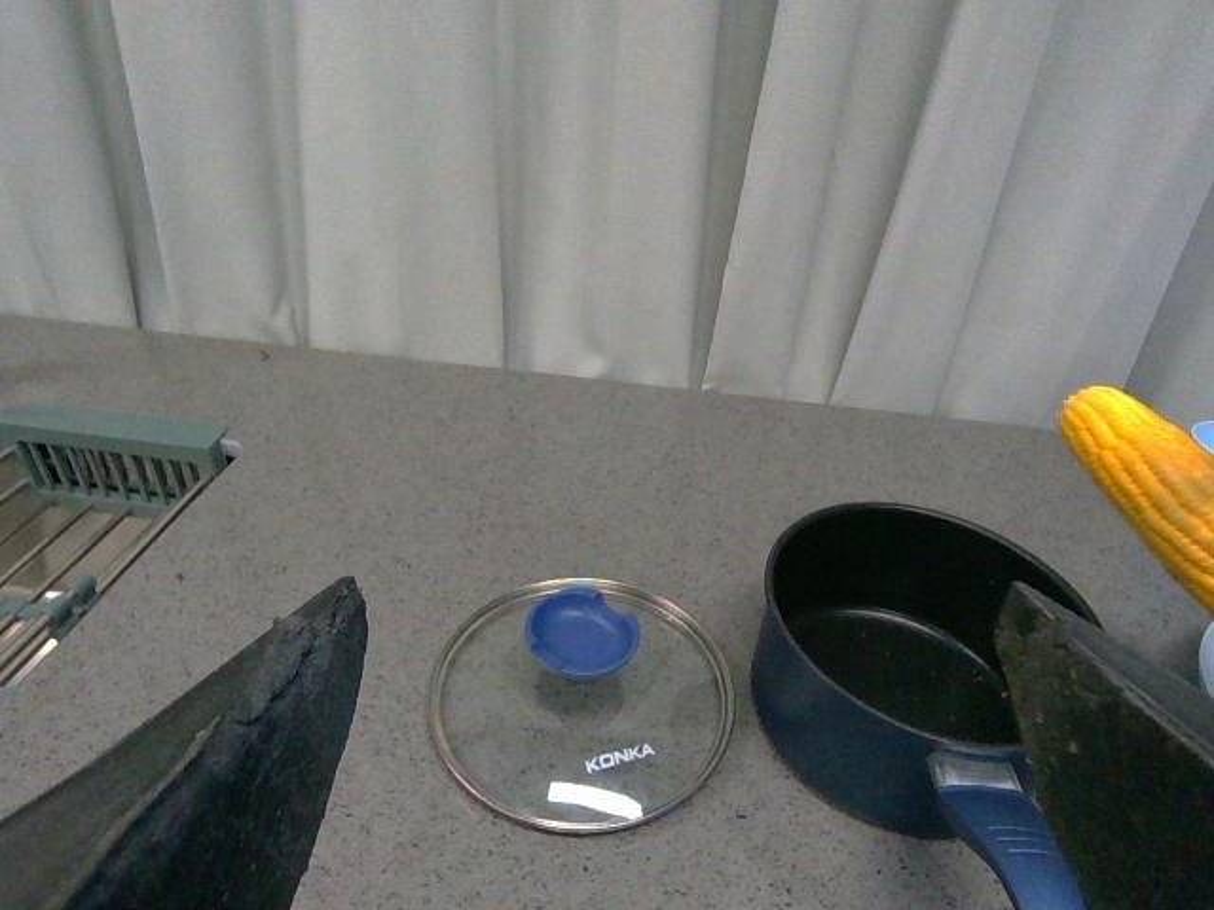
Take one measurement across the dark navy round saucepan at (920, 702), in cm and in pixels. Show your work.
Physical size ≈ 17.6 cm
Edge pixels: (914, 835), (930, 510)
Size in pixels = sqrt((930 - 914)^2 + (835 - 510)^2) = 325 px
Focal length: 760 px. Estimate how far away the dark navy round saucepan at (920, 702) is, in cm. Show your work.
Distance = focal length * physical size / size in pixels = 760 * 17.6 / 325 = 41.2 cm
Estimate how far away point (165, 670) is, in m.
0.428
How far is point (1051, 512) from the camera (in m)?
0.613
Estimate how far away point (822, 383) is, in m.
0.732
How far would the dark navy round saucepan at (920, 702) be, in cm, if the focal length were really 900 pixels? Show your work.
Distance = focal length * physical size / size in pixels = 900 * 17.6 / 325 = 48.7 cm
